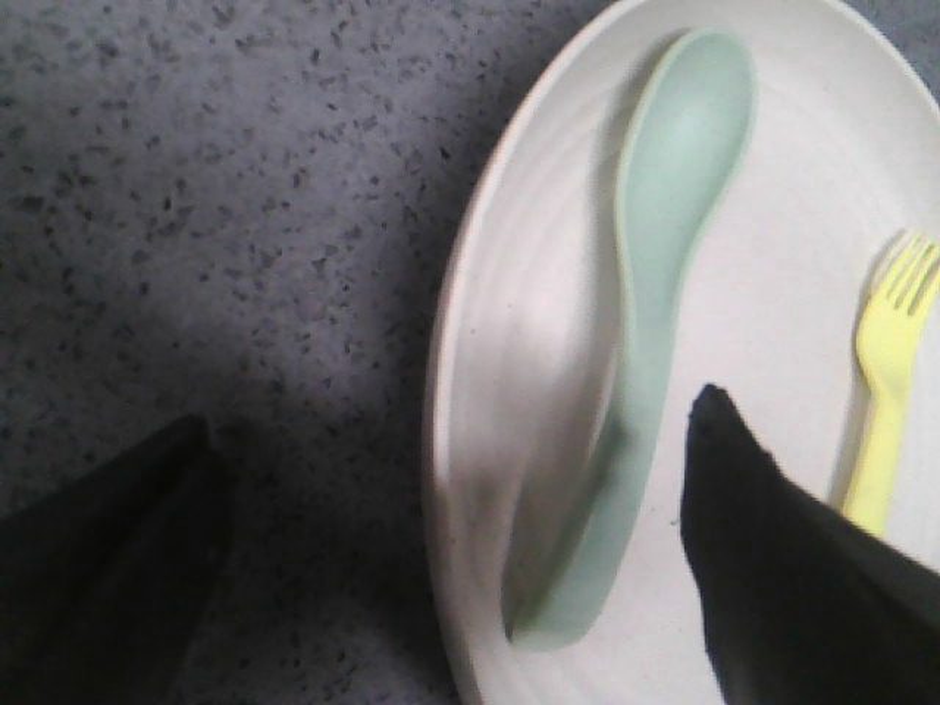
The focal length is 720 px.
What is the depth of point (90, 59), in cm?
12.4
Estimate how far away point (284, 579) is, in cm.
13.5
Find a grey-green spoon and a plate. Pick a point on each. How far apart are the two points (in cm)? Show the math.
Grey-green spoon: pixel (691, 124), depth ≈ 17.5 cm
Plate: pixel (840, 168), depth ≈ 22.9 cm
Gap across the image ≈ 6.3 cm
Depth gap = 22.9 - 17.5 = 5.4 cm
Straight-line distance = sqrt(gap across the image^2 + depth gap^2) = sqrt(6.3^2 + 5.4^2) = 8.3 cm
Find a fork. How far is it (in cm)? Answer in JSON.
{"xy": [892, 319], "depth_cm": 23.7}
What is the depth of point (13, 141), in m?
0.117
